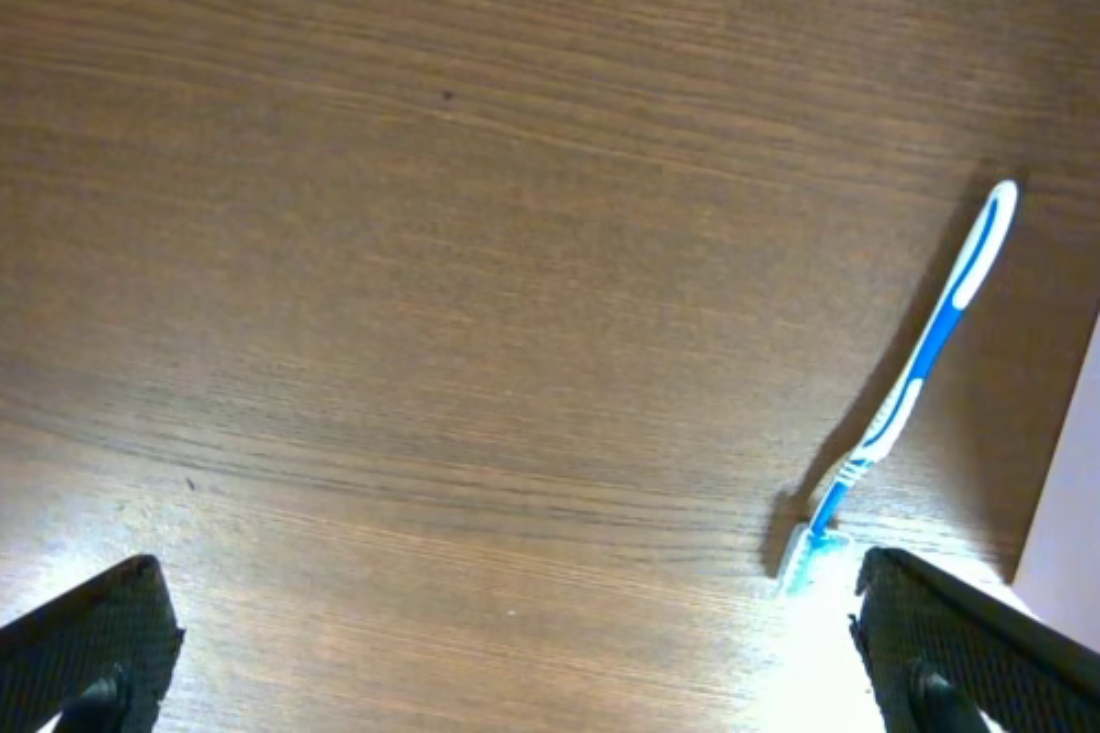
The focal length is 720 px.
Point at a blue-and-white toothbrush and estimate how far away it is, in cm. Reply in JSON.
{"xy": [817, 538], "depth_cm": 30.2}
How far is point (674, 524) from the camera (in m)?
0.31
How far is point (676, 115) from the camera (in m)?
0.27
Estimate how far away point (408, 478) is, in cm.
31.4
